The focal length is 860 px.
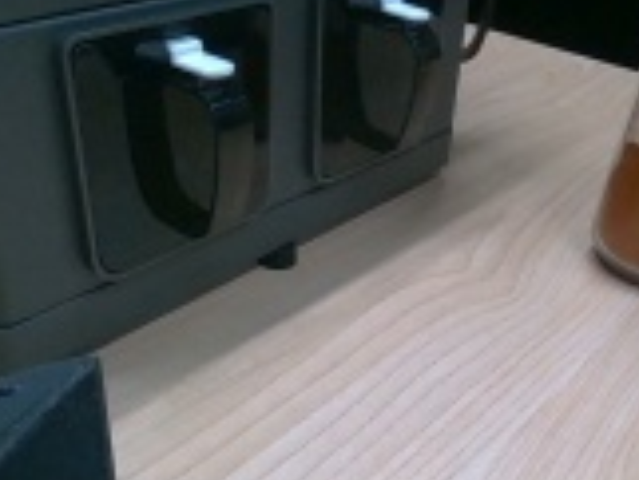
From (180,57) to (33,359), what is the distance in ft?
0.381

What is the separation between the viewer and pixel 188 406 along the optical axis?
307 mm

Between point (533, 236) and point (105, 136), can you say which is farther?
point (533, 236)

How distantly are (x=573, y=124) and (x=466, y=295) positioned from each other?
25.5 centimetres

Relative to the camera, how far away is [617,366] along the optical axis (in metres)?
0.333

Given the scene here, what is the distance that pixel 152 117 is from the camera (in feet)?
1.021

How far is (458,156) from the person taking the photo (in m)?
0.518

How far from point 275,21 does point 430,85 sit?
8.7cm

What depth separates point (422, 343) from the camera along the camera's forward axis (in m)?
0.345

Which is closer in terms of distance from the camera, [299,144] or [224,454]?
[224,454]

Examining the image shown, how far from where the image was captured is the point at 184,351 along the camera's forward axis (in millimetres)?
335

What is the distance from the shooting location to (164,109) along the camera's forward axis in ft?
1.018

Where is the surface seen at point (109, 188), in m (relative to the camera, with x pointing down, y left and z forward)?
(-0.017, 0.071, 0.313)

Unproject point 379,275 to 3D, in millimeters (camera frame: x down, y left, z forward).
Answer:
(16, -28, 389)

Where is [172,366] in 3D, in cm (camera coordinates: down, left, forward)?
(4.8, 5.3, 32.7)

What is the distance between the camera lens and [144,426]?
29.7cm

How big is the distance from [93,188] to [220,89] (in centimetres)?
5.5

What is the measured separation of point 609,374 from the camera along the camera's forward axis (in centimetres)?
32.8

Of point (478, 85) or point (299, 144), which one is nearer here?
point (299, 144)

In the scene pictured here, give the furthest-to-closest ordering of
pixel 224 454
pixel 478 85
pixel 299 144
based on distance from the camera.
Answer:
pixel 478 85
pixel 299 144
pixel 224 454

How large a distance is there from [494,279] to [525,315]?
0.031m

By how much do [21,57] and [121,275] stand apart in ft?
0.285

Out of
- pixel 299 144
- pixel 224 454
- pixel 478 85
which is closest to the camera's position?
pixel 224 454
